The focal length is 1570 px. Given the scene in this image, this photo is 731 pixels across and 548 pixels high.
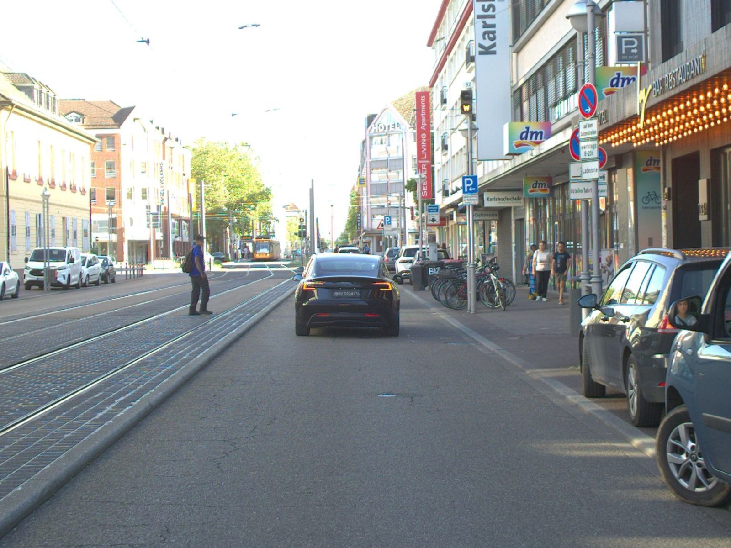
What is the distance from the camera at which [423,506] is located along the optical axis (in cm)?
927

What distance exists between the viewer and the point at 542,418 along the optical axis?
14.1 metres

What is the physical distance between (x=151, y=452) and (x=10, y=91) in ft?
222

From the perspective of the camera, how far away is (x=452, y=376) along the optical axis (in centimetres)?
1859

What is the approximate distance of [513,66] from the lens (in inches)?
2234

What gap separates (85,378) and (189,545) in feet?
32.4

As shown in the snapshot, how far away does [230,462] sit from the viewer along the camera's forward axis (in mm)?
11123

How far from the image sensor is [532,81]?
57.0 m

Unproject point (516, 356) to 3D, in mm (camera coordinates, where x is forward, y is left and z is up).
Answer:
(22341, -2145, -1165)

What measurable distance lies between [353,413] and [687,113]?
418 inches

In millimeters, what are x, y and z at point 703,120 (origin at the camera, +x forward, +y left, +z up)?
(25772, -5554, 2507)

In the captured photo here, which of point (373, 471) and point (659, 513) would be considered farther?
point (373, 471)

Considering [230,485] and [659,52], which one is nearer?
[230,485]

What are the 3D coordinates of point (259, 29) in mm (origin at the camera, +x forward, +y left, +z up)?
(30933, 2099, 4810)

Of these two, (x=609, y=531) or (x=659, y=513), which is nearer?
(x=609, y=531)

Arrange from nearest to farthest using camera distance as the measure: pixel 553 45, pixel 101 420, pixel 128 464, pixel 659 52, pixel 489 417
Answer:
pixel 128 464 → pixel 101 420 → pixel 489 417 → pixel 659 52 → pixel 553 45

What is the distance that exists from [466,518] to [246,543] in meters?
1.50

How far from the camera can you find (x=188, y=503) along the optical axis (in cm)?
939

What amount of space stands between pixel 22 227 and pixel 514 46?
3083cm

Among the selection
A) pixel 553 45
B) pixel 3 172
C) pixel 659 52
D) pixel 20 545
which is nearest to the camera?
pixel 20 545

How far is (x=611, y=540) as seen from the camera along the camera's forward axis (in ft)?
27.3

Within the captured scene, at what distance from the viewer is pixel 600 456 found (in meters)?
11.5

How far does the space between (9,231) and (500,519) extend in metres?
70.5
